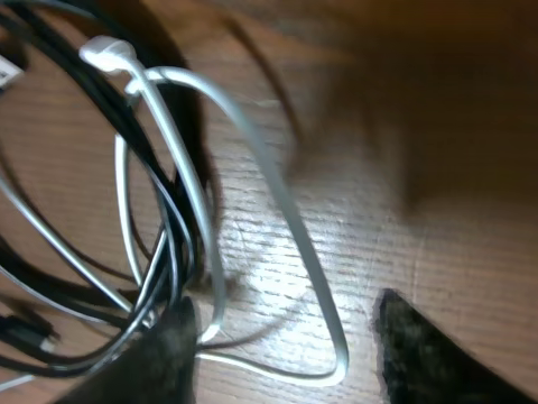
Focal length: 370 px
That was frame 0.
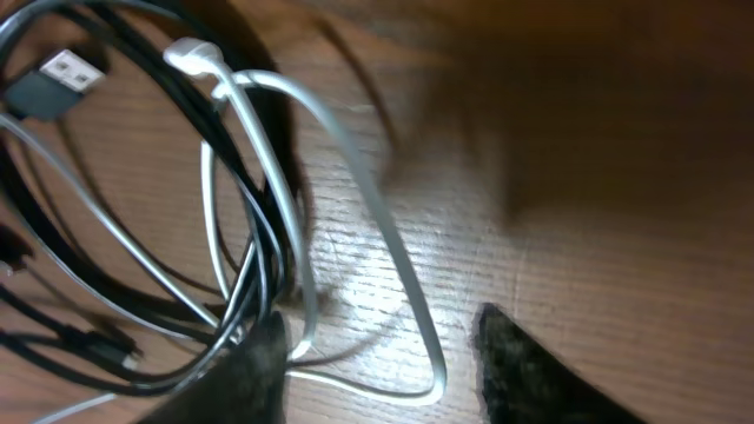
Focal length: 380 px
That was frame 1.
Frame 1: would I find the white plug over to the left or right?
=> Left
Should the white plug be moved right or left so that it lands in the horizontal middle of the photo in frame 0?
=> Right
